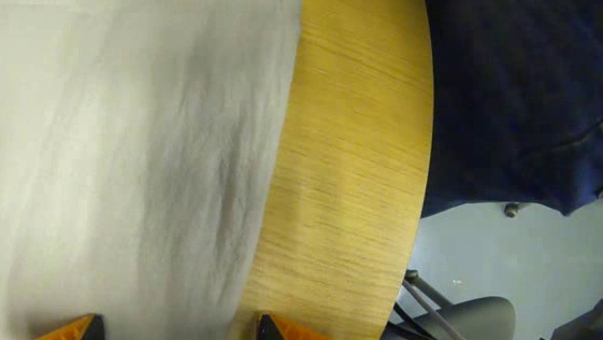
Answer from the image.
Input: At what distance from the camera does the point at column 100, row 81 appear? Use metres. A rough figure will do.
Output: Around 0.13 m
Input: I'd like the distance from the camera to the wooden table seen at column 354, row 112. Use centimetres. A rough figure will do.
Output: Around 18 cm
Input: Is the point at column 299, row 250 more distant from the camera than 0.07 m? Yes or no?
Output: Yes
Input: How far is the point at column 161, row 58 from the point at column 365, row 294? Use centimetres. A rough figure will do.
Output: Around 17 cm
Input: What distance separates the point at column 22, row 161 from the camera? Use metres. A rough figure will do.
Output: Around 0.11 m
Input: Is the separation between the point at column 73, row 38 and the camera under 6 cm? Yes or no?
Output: No
